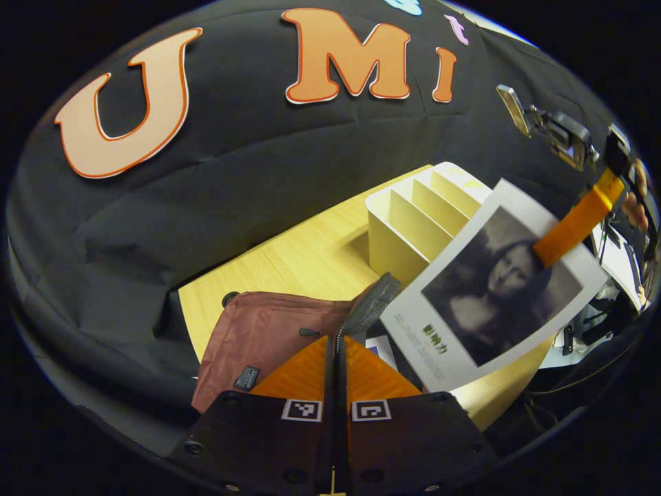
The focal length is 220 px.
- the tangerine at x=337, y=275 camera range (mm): No tangerine in this image.
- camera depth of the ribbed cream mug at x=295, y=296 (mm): Ribbed cream mug not found.
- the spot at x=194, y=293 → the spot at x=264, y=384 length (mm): 546
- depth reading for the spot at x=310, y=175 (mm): 512
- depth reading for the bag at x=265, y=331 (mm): 313
